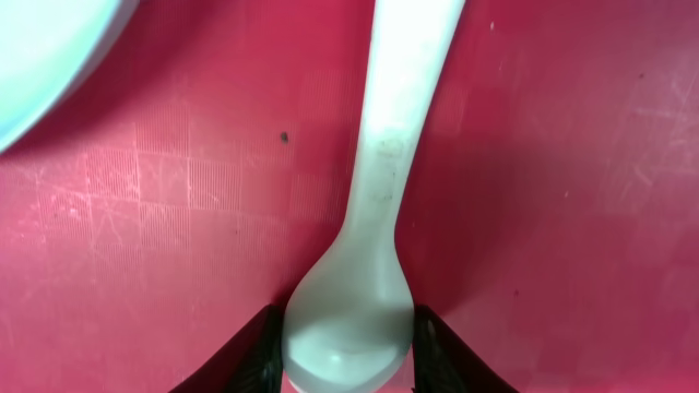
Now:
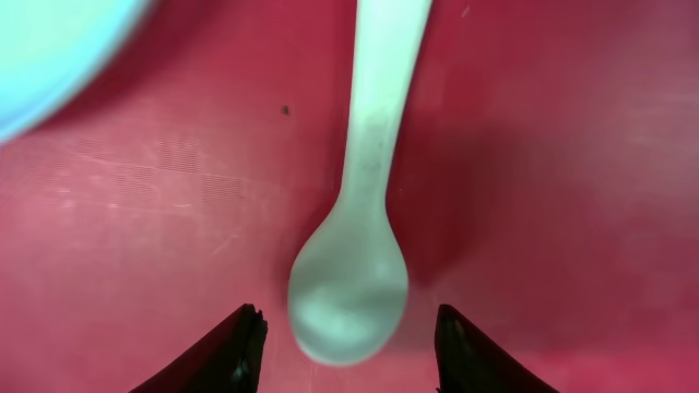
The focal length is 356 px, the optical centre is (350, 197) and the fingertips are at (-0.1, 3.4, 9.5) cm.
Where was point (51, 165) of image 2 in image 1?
[23, 197]
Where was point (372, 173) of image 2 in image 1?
[382, 203]
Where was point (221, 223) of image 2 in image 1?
[211, 259]
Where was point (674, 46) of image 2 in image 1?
out of view
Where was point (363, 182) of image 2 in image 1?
[370, 214]
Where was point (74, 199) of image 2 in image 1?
[50, 234]
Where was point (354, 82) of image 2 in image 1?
[365, 104]
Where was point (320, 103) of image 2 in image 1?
[323, 128]
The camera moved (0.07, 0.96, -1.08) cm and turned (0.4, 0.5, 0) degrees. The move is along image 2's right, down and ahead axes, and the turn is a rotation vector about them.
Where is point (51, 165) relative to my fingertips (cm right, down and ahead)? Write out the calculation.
Match in image 1: (23, 197)
Lens distortion: small
With the camera's turn undone = (23, 197) rotated by (-0.4, -0.5, 0) degrees = (17, 199)
Parallax in x = 17 − 51 = -34 px
Pixels from centre = 17 − 350 = -333 px
Depth = (focal length × move right − pixels from centre × move ahead) ÷ parallax = (356 × 0.07 − (-333) × (-1.08)) ÷ (-34) = (24.92 − 359.64) ÷ (-34) = -334.72 ÷ (-34) = 9.8 cm
Right of the camera = (x − centre x) × depth ÷ focal length = (51 − 350) × 9.8 ÷ 356 = -8.2 cm
Down from the camera = (y − centre y) × depth ÷ focal length = (165 − 197) × 9.8 ÷ 356 = -0.9 cm
From the fingertips = (right, down, depth) − fingertips = (-8.2, -0.9, 9.8) − (-0.1, 3.4, 9.5) = (-8.1, -4.3, 0.3) cm
If I closed now, would that point be between the fingertips? no
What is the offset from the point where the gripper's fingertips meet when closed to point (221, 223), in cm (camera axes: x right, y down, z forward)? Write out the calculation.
Match in image 1: (211, 259)
Lens distortion: small
With the camera's turn undone = (211, 259) rotated by (-0.4, -0.5, 0) degrees = (207, 262)
Parallax in y = 262 − 223 = 39 px
Pixels from centre = 262 − 197 = 65 px
Depth = (focal length × move down − pixels from centre × move ahead) ÷ parallax = (356 × 0.96 − 65 × (-1.08)) ÷ 39 = (341.76 − (-70.2)) ÷ 39 = 411.96 ÷ 39 = 10.6 cm
Right of the camera = (x − centre x) × depth ÷ focal length = (221 − 350) × 10.6 ÷ 356 = -3.8 cm
Down from the camera = (y − centre y) × depth ÷ focal length = (223 − 197) × 10.6 ÷ 356 = 0.8 cm
From the fingertips = (right, down, depth) − fingertips = (-3.8, 0.8, 10.6) − (-0.1, 3.4, 9.5) = (-3.7, -2.6, 1.1) cm
If I closed now, would that point be between the fingertips? no
